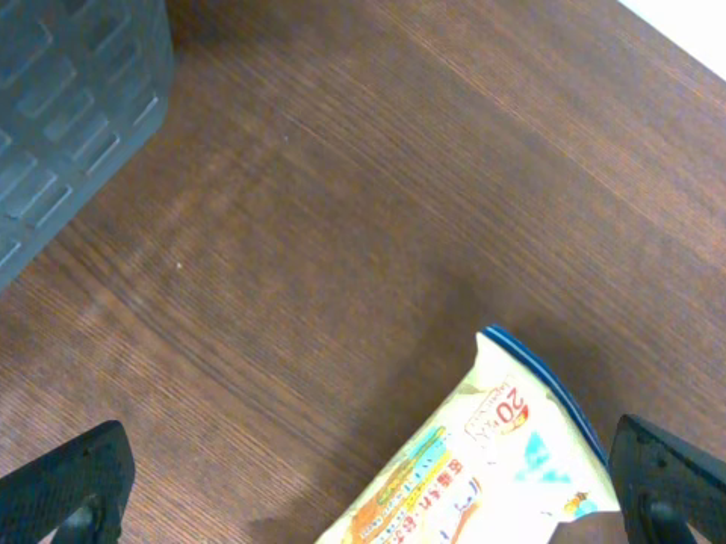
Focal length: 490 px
Operator: how should u move the fingers to reach the packet (side, height, depth)
Report lengths in cm. No need to be exact. Tell me briefly.
Robot: It's 7 cm right, 15 cm down and 12 cm forward.
